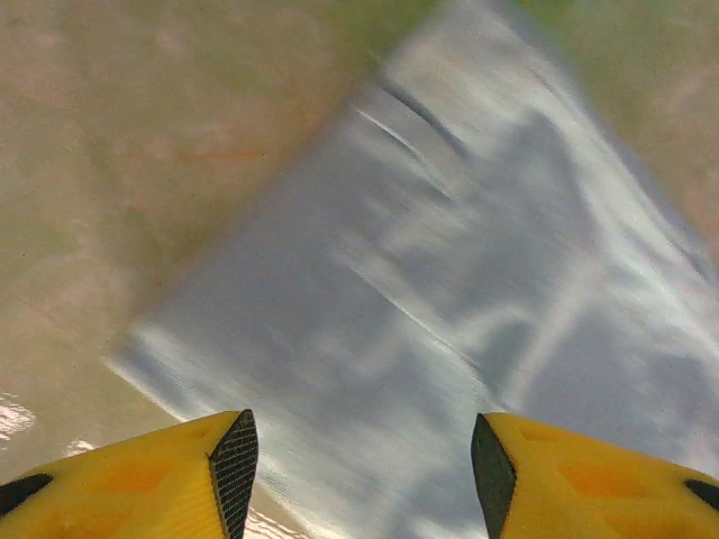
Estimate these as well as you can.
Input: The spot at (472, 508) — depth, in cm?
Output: Around 21.8 cm.
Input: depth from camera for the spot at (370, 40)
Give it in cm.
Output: Approximately 17.9 cm.
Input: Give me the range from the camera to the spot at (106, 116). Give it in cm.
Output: That's 14.7 cm.
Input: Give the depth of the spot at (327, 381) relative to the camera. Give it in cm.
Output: 18.5 cm or so.
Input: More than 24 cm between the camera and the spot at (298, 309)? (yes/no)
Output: No.
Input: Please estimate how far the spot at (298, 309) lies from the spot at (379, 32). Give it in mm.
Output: It comes to 118 mm.
